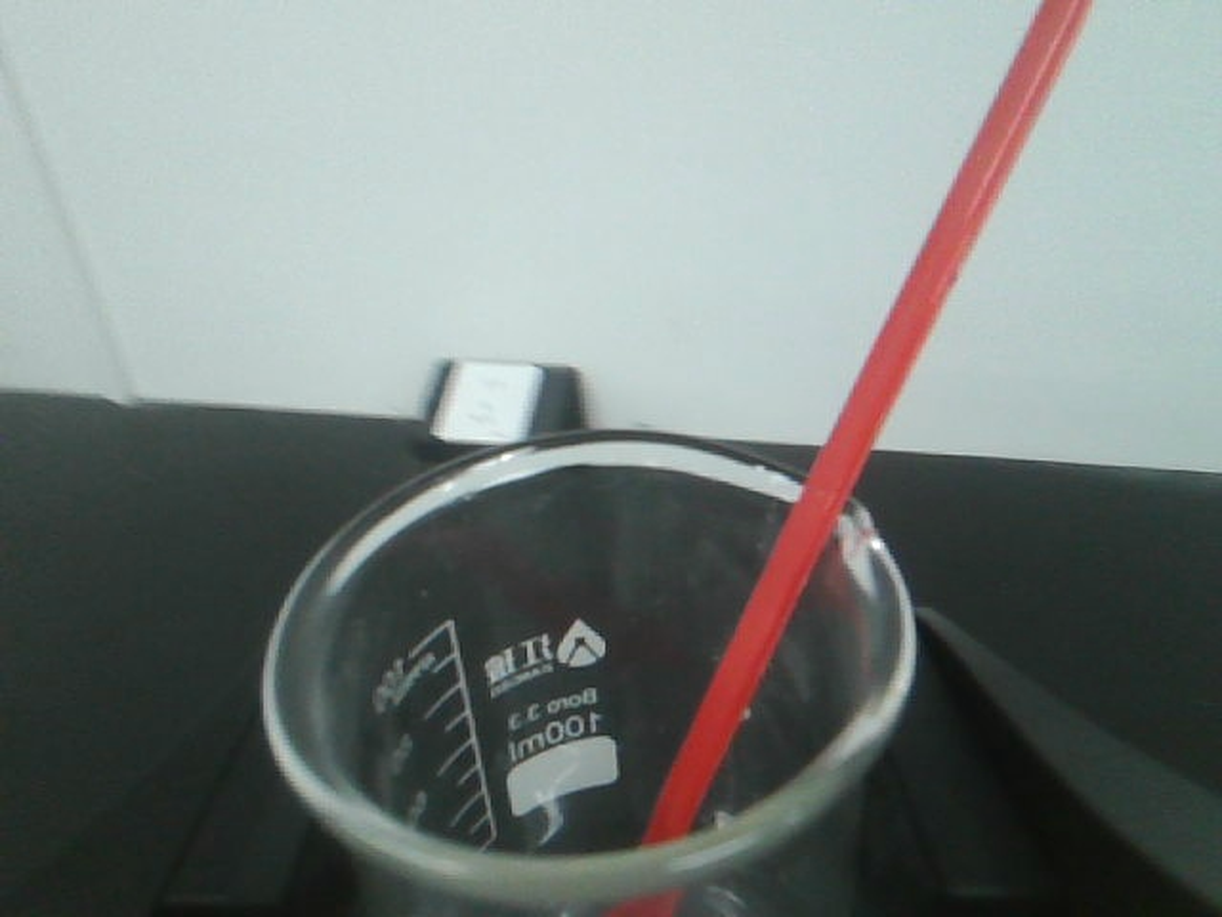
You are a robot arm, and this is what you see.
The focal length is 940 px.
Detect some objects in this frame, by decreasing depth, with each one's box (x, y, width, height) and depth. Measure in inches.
red stick: [643, 0, 447, 844]; 8.3 in
clear glass beaker: [263, 434, 652, 483]; 4.9 in

